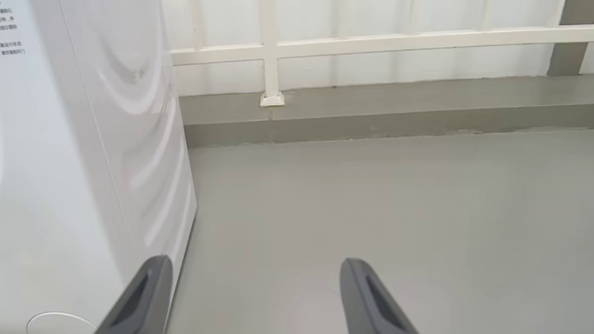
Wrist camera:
Please tell me the depth of point 455,256 as seen from the camera.
A) 16 inches
B) 30 inches
Answer: B
How far into the scene is point 425,85, counting from the camera?
A) 52 inches
B) 107 inches
Answer: A
Next, the distance between point 425,85 and point 110,219.
A) 75 inches
B) 43 inches
Answer: B
Next, the distance between point 188,4 and point 340,164.
A) 34 inches
B) 16 inches
C) 23 inches
Answer: C
Hey, which is nearer the camera, point 188,4 or point 62,128?
A) point 62,128
B) point 188,4
Answer: A
How much distance lies between point 62,128 and point 455,256, point to point?
A) 112 inches
B) 26 inches
C) 54 inches
D) 12 inches
Answer: B
